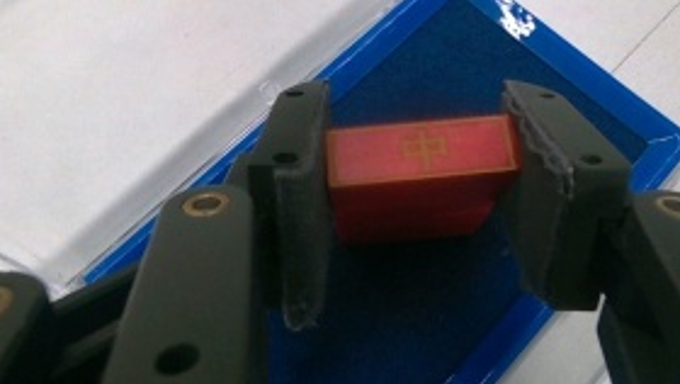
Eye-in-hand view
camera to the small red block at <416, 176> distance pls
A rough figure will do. 9 cm from the camera.
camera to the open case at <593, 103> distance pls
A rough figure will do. 13 cm or so.
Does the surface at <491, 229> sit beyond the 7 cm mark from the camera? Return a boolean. True
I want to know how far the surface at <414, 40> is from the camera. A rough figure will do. I'd estimate 14 cm.
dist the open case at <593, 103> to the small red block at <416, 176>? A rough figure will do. About 7 cm, straight-line.
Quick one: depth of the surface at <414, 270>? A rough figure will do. It's about 12 cm away.
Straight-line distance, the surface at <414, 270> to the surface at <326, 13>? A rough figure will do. It comes to 9 cm.
